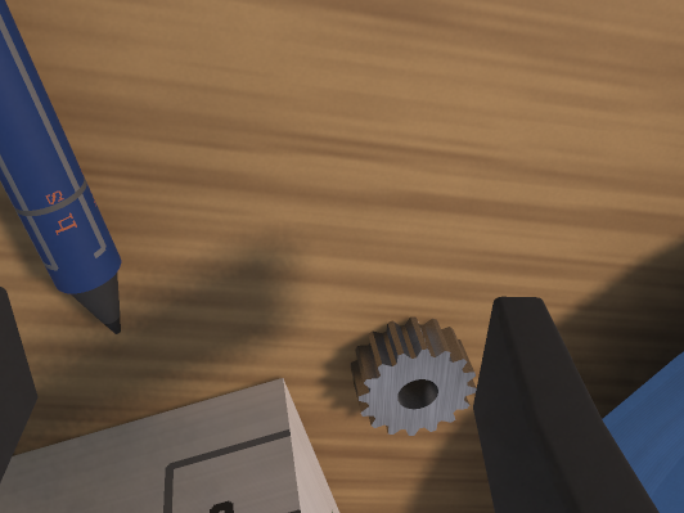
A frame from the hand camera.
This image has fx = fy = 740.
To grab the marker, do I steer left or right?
left

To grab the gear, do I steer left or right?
right

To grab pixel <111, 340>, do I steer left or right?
left

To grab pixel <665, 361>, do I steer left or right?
right

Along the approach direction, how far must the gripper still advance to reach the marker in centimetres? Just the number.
2.0

